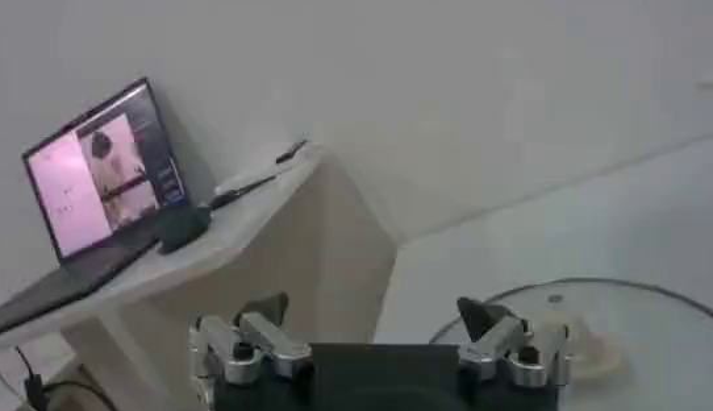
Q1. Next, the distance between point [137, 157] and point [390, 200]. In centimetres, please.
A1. 44.6 cm

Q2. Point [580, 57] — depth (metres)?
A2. 0.581 m

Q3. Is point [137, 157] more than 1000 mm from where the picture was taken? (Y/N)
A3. N

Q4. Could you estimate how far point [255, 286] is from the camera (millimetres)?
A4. 841 mm

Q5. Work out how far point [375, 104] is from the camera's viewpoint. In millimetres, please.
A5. 670 mm

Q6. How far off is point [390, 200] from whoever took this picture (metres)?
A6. 0.722 m

